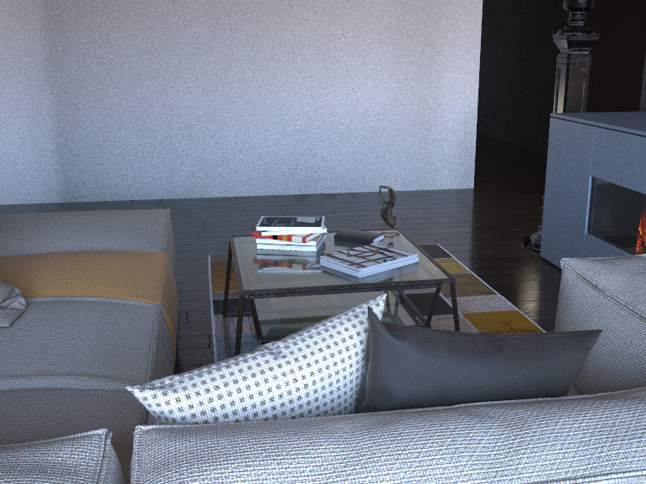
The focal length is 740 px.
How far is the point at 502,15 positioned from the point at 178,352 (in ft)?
25.0

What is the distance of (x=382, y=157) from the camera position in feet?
20.3

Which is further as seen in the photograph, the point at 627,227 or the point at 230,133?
the point at 230,133

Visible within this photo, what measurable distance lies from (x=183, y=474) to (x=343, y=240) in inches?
85.3

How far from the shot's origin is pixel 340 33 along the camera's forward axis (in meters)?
5.88

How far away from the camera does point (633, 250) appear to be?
3.39m

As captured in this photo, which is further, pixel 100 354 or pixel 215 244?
pixel 215 244

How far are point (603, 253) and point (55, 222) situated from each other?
262 cm

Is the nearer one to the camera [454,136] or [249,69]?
[249,69]

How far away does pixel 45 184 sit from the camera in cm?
581

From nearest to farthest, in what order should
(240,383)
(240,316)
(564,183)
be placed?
(240,383)
(240,316)
(564,183)

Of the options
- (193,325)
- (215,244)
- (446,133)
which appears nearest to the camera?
(193,325)

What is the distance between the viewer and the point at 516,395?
1.30m

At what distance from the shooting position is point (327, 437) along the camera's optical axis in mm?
1077

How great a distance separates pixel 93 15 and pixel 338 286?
12.9 ft

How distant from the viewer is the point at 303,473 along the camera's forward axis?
1006 millimetres

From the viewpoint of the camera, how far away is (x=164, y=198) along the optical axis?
19.6 feet

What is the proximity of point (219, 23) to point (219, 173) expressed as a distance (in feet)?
3.83

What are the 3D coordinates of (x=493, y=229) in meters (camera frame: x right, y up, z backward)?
(1.15, 0.08, -4.97)

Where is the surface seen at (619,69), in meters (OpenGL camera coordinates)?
(2.73, 1.58, -6.74)

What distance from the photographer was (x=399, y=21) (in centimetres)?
593

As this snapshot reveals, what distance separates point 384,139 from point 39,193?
2761 mm

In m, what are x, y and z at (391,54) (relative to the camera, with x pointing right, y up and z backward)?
(0.56, 1.51, -5.99)
